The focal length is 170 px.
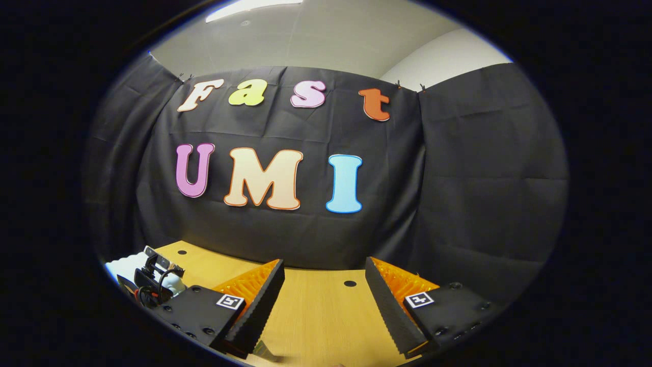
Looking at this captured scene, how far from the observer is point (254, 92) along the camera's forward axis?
185mm

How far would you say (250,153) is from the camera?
0.577 feet

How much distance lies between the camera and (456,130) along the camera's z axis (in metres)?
0.169

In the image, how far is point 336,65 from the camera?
20.16 inches

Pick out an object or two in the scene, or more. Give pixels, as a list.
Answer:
- table (316,316)
- suitcase (121,265)

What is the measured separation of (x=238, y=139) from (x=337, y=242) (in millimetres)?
194

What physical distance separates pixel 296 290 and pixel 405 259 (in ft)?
0.589

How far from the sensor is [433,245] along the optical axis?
0.187 m

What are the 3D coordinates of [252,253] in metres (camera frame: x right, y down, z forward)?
(-0.099, 0.100, 0.187)

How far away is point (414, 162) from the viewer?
22.1 cm

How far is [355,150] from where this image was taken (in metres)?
0.200

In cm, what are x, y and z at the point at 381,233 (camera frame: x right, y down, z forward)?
(7.6, 7.1, 21.0)

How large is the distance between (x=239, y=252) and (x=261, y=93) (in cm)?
25.9

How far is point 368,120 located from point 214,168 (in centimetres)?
21.9

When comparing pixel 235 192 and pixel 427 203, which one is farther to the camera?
pixel 427 203

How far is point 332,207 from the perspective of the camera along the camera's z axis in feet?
0.622

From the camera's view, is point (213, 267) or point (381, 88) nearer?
point (213, 267)
